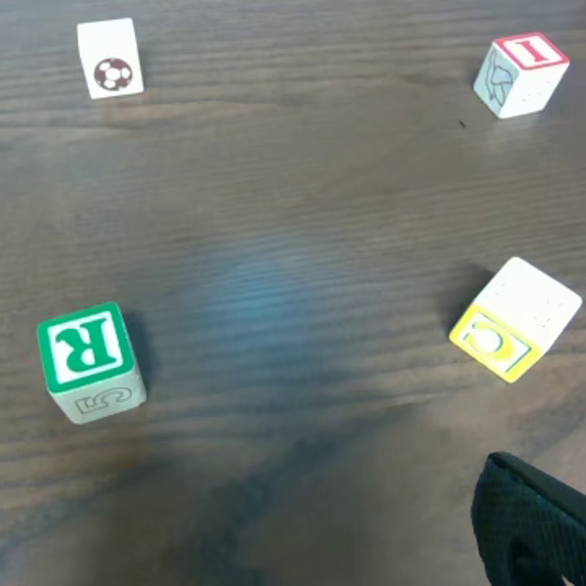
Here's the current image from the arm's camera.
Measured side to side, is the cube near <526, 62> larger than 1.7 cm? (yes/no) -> Yes.
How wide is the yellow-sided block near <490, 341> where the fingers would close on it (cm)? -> Looks like 2.9 cm.
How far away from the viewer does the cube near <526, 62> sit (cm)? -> Depth: 27.0 cm.
